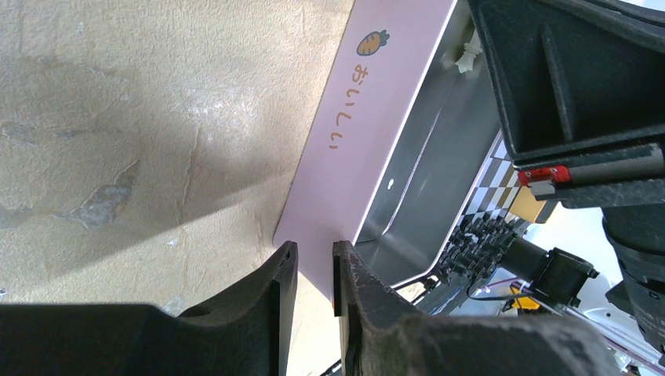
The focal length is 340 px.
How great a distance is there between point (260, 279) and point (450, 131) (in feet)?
0.62

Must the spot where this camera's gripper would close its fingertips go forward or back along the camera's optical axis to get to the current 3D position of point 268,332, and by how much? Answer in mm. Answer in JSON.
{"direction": "back", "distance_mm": 69}

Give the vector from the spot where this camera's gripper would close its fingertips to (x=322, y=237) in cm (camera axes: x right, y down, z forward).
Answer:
(0.1, -0.2, 1.5)

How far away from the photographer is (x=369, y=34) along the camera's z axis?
0.484 ft

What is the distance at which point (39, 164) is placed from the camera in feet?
0.34

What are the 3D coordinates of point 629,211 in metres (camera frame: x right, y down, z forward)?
(0.125, 0.009, 0.143)

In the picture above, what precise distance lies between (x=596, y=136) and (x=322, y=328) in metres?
0.23

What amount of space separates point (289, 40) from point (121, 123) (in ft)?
0.24

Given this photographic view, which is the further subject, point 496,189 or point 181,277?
point 496,189

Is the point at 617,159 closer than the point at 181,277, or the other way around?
the point at 617,159

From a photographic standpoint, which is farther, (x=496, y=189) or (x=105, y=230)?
(x=496, y=189)

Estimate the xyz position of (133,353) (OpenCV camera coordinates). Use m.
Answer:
(-0.019, 0.015, 0.031)

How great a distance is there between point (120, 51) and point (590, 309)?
1.991ft

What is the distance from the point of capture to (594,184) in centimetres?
13.4

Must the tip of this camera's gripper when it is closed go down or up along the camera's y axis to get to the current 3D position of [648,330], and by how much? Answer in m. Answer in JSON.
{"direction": "down", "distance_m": 0.046}

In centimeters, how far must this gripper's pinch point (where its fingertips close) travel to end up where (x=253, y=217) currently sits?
4.5

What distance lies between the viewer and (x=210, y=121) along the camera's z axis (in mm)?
134

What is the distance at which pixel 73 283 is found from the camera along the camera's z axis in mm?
126

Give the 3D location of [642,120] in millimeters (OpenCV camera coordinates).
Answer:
(113, -26, 124)

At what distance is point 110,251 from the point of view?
0.428ft

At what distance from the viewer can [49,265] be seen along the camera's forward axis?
11.8 cm

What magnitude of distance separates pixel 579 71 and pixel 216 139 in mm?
148

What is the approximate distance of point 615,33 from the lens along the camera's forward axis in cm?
11.8

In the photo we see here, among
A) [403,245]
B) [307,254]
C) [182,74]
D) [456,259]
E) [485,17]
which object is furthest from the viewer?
[456,259]

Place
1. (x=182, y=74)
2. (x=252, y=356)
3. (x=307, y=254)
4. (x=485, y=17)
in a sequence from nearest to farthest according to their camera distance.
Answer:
(x=252, y=356) < (x=182, y=74) < (x=485, y=17) < (x=307, y=254)

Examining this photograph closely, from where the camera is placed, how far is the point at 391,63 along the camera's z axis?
0.14 metres

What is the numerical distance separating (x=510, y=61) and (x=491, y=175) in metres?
0.22
